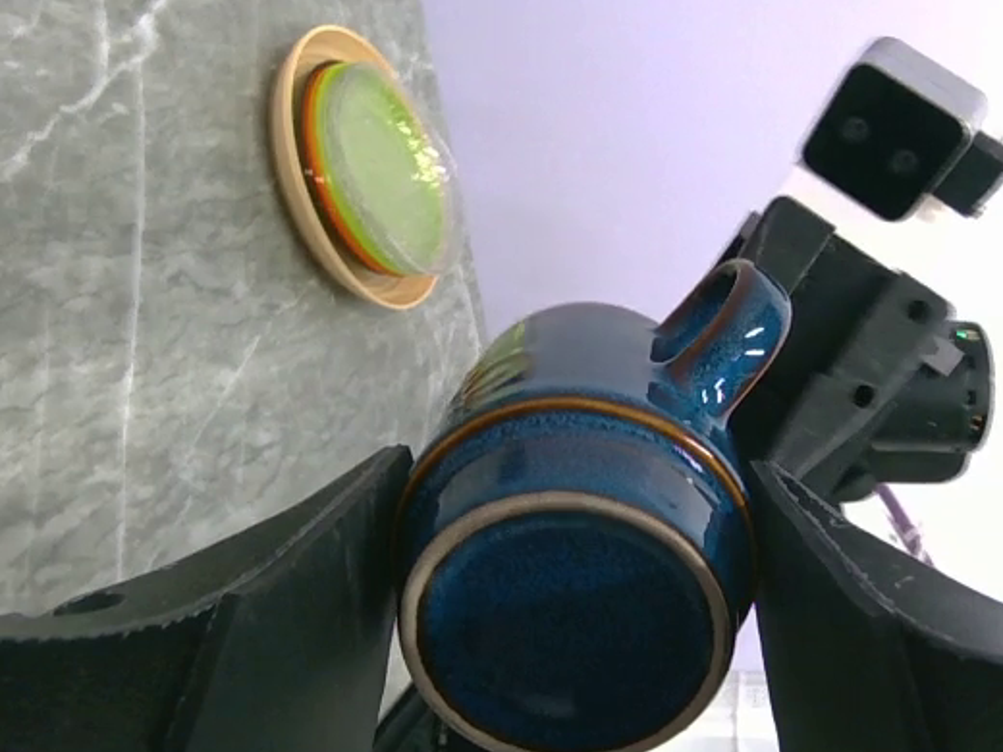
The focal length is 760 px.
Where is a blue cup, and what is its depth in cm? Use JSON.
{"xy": [575, 537], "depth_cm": 10.4}
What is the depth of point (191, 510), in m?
0.38
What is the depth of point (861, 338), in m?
0.22
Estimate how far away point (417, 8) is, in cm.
71.5
